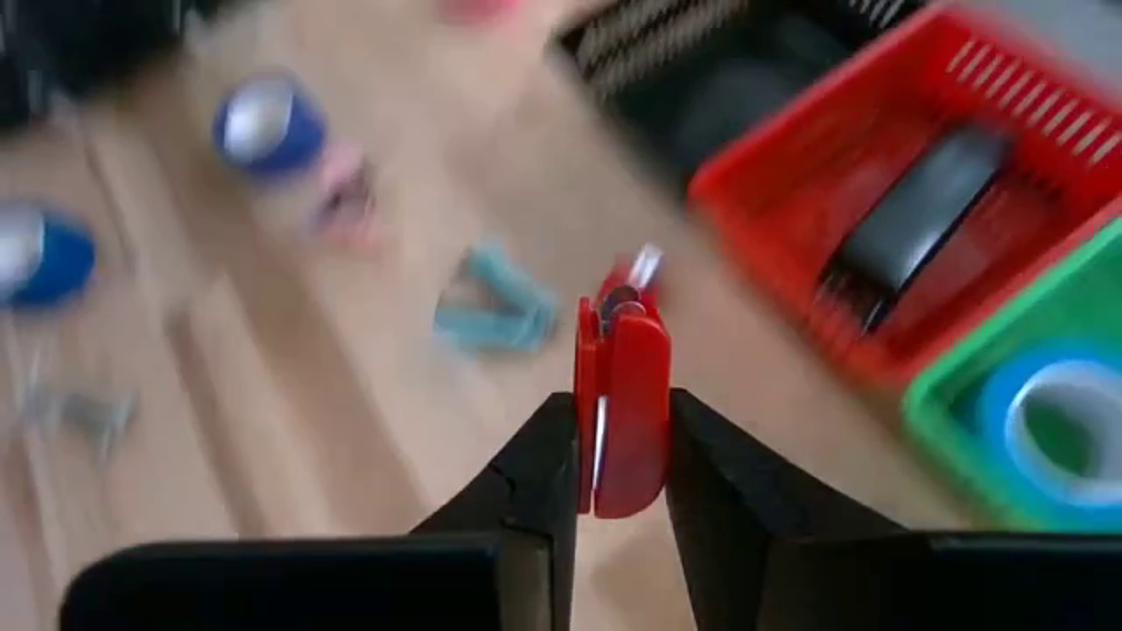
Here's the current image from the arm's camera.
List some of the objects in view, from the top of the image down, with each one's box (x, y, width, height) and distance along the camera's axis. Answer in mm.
1. black plastic basket: [557, 0, 365, 191], 329 mm
2. red plastic basket: [691, 5, 431, 384], 282 mm
3. blue tape roll: [212, 74, 114, 105], 347 mm
4. black stapler: [820, 124, 190, 209], 208 mm
5. pink clip: [312, 145, 70, 106], 333 mm
6. blue cup: [0, 202, 96, 106], 328 mm
7. green plastic basket: [903, 219, 219, 312], 246 mm
8. teal clip: [435, 242, 122, 109], 284 mm
9. blue tape roll: [976, 342, 146, 187], 186 mm

